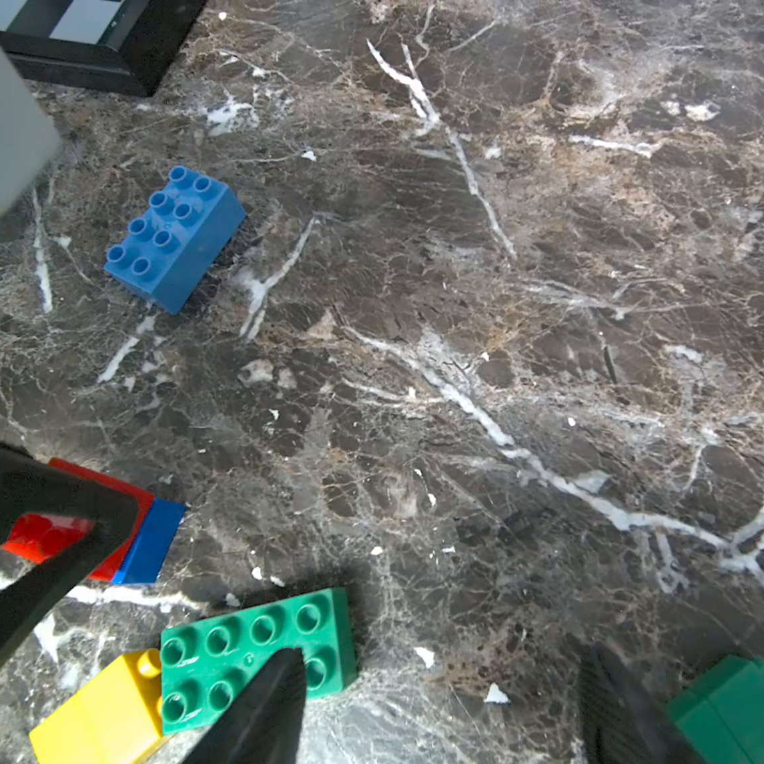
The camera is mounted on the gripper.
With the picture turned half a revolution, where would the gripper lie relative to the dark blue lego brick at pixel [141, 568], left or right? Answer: Left.
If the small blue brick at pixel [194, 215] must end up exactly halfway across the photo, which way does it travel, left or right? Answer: Right.
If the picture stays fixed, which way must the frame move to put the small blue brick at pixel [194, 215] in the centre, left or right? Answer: Left.
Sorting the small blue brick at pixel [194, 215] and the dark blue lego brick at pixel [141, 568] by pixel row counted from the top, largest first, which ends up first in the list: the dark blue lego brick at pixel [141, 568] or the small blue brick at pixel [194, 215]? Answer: The dark blue lego brick.
